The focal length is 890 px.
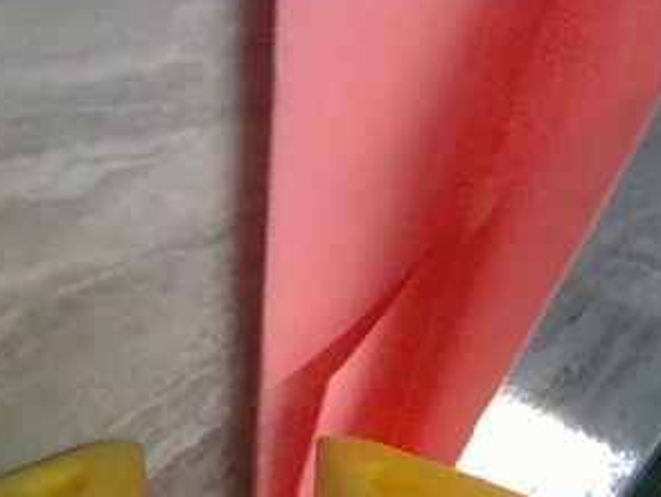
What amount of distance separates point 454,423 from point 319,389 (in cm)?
4.7

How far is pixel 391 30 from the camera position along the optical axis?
4.13 inches

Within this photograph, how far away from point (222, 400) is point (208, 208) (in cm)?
2.6

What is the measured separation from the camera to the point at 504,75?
0.132 meters

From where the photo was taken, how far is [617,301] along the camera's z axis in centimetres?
22.5

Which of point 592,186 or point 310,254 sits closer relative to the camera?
point 310,254

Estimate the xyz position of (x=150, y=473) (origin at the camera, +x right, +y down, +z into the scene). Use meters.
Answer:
(-0.020, 0.025, 0.099)

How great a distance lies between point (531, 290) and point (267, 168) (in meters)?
0.085

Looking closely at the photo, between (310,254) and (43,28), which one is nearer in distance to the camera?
(43,28)

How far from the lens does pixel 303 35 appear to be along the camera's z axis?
9.2cm

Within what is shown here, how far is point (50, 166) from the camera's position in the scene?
7.2 cm

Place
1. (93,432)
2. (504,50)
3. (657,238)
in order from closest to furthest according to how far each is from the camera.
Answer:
1. (93,432)
2. (504,50)
3. (657,238)

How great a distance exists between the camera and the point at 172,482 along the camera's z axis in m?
0.103

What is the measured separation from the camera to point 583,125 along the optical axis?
16.2 cm

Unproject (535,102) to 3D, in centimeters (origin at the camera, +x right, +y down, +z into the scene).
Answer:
(3.2, -2.3, 14.3)

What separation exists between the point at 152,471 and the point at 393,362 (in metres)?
0.046

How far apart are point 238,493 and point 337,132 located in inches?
1.88

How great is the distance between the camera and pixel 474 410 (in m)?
0.164

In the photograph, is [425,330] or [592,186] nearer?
[425,330]

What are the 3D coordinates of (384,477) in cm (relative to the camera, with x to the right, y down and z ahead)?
(0.5, 2.0, 8.3)

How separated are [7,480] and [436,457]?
9.2 centimetres

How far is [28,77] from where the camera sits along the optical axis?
2.64 inches

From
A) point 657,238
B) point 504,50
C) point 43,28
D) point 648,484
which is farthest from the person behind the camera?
point 648,484
